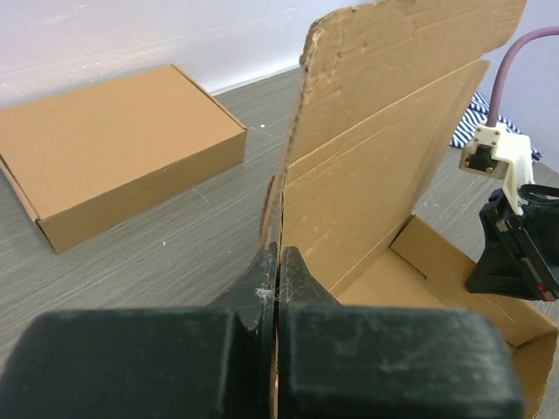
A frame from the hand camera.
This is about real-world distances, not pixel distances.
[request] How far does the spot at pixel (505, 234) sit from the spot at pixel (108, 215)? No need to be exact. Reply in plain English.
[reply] Around 40cm.
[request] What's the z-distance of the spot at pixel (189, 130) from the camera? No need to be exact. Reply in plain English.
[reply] I'd estimate 43cm.
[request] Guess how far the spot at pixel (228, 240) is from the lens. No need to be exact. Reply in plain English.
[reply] Roughly 41cm from the viewpoint.
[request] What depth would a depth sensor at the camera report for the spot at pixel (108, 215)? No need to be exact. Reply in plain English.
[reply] The depth is 38cm.
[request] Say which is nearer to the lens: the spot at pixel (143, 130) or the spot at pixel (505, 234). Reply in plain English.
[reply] Should be the spot at pixel (505, 234).
